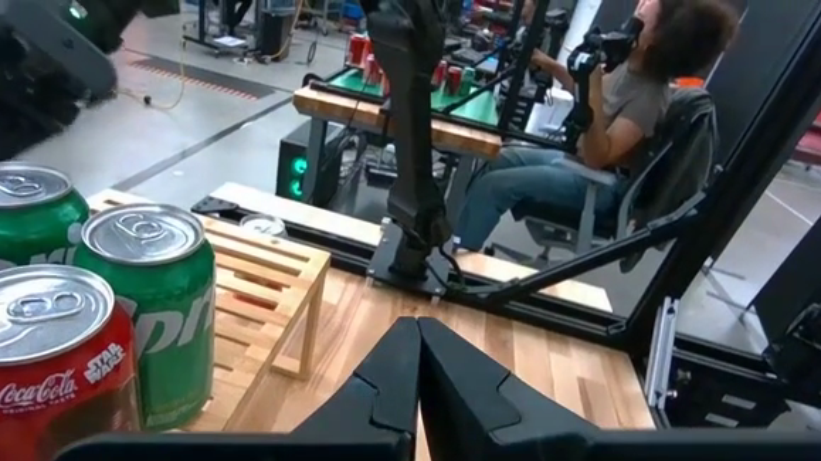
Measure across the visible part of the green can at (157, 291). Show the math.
Actual span ≈ 11.9 cm
Opposite edges: (122, 206), (205, 404)
Apparent span = √((205 − 122)² + (404 − 206)²) = 215 px
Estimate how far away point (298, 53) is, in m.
5.59
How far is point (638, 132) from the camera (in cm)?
176.0
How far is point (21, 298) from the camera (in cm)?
16.8
